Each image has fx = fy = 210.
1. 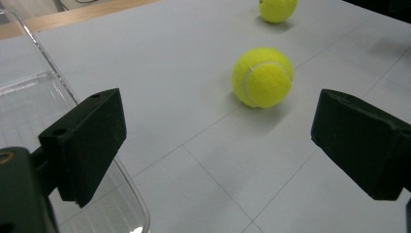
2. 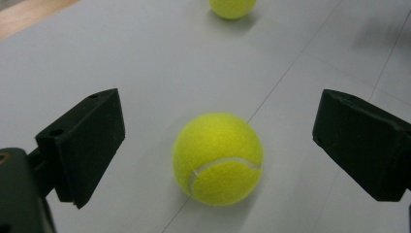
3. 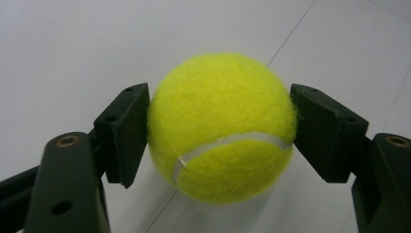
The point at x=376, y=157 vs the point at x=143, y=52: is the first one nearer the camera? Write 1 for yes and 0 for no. 1
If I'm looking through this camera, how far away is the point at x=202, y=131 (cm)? 7.8 cm
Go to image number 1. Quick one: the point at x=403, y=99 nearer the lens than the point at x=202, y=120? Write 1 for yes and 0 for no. 0
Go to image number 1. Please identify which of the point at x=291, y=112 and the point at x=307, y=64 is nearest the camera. The point at x=291, y=112
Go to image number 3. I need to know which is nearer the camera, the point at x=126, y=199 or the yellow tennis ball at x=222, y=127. The yellow tennis ball at x=222, y=127
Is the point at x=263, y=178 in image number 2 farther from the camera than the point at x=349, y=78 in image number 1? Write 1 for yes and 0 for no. 0
